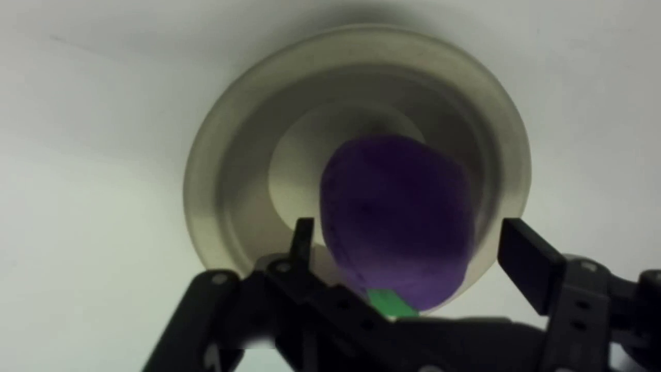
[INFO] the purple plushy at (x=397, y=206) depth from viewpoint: 5.8 inches.
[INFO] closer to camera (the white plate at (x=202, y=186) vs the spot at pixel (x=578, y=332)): The spot at pixel (x=578, y=332).
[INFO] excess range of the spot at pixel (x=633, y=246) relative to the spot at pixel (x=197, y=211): 3.7 inches.
